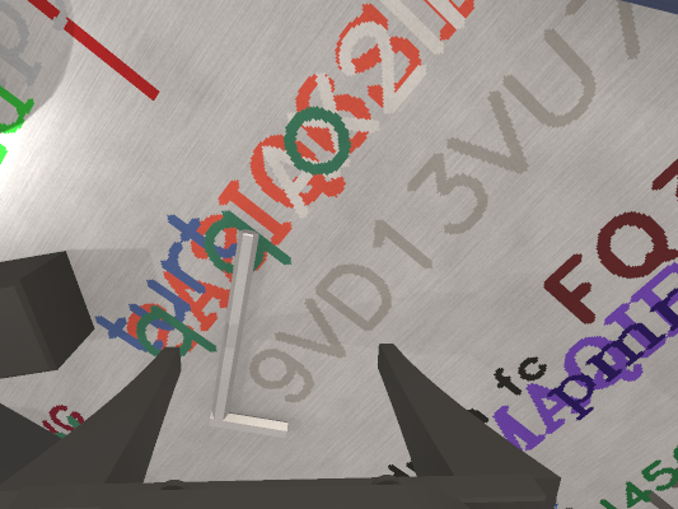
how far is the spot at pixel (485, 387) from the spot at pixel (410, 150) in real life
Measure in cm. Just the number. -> 9
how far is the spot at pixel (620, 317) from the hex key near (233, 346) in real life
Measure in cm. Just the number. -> 13
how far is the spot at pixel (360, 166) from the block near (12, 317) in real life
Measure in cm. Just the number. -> 11
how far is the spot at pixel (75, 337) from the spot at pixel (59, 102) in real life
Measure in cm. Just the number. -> 7
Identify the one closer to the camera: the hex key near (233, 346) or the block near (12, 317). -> block
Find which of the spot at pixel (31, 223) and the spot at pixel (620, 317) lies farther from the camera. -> spot at pixel (620, 317)
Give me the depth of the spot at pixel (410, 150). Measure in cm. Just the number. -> 14
